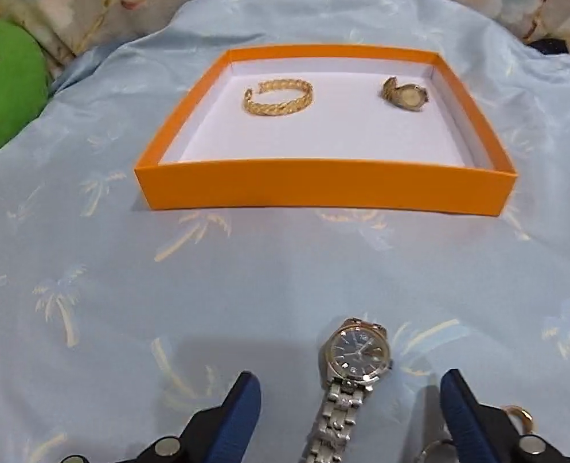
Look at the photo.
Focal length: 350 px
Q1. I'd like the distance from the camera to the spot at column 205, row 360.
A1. Seen from the camera, the spot at column 205, row 360 lies at a depth of 130 mm.

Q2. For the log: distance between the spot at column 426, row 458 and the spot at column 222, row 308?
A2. The spot at column 426, row 458 and the spot at column 222, row 308 sit about 101 mm from each other.

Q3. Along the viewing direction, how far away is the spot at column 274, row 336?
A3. The distance between the lens and the spot at column 274, row 336 is 135 mm.

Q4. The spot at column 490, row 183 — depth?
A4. The spot at column 490, row 183 sits 159 mm from the camera.

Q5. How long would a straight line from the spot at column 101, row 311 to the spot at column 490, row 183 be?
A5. The distance from the spot at column 101, row 311 to the spot at column 490, row 183 is 204 mm.

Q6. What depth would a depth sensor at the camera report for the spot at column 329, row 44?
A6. Along the camera's viewing axis, the spot at column 329, row 44 is 304 mm out.

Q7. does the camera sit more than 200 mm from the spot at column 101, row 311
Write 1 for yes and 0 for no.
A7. 0

